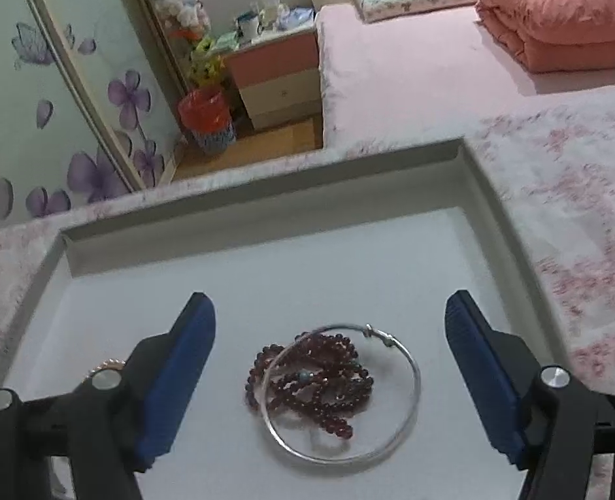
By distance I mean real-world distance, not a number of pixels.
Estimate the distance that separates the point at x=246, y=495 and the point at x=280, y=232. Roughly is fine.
17 centimeters
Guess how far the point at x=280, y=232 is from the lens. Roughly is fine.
27 centimeters
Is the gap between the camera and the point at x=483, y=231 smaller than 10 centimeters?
no
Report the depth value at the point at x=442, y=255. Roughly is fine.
22 centimeters
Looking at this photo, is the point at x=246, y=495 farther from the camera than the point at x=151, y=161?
no
